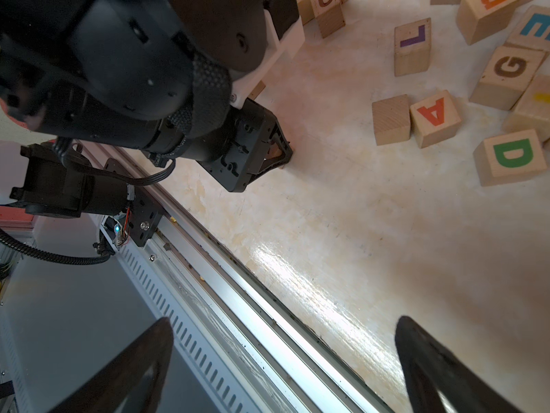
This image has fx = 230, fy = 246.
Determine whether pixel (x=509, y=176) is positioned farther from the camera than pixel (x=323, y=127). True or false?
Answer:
False.
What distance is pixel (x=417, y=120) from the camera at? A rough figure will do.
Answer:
Roughly 19cm.
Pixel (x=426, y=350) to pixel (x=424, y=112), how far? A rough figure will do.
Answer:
Roughly 18cm.
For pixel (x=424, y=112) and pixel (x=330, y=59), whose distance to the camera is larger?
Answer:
Pixel (x=330, y=59).
